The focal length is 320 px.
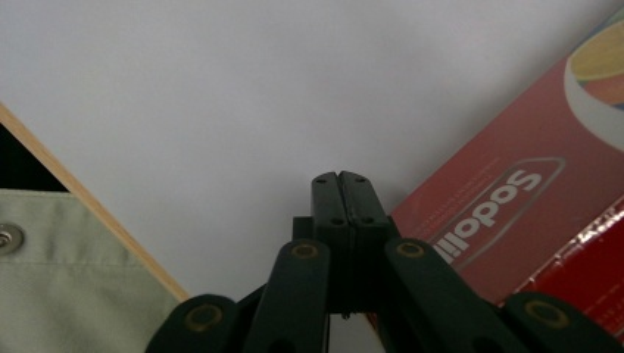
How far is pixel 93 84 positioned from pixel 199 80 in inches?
1.88

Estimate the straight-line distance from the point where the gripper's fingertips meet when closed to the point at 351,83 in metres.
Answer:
0.074

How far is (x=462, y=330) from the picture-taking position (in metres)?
0.050

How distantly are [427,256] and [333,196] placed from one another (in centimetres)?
3.3

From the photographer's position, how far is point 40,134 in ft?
0.484

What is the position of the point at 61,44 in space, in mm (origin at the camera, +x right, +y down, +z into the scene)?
(-114, -60, 144)

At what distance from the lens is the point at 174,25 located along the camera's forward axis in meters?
0.147

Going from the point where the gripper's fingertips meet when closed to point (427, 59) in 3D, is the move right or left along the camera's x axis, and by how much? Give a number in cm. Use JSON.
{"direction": "right", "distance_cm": 5.1}

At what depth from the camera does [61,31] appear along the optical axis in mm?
144

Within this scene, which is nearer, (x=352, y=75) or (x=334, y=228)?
(x=334, y=228)

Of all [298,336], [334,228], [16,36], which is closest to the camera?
[298,336]

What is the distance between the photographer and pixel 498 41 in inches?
6.45

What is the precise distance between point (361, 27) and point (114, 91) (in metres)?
0.122

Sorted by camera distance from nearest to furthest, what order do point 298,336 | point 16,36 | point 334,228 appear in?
1. point 298,336
2. point 334,228
3. point 16,36

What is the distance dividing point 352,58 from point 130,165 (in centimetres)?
12.2

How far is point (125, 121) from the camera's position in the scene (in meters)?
0.151

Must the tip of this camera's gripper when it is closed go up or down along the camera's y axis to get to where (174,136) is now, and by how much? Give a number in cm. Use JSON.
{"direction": "up", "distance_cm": 2.6}

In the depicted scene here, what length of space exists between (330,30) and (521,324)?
0.468ft

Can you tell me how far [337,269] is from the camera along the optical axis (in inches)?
3.18

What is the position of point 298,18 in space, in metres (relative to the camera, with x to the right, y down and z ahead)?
(-0.006, -0.076, 0.153)

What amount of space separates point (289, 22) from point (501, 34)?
109 millimetres

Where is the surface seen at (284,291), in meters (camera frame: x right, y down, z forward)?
(-0.005, 0.022, 0.060)

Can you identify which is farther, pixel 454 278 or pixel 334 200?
pixel 334 200

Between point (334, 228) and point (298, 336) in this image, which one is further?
point (334, 228)

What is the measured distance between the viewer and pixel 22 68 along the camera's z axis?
14.4 cm

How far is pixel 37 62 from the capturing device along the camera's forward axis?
0.144 metres

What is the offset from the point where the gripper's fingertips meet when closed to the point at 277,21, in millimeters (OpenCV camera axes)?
(-25, -80, 40)
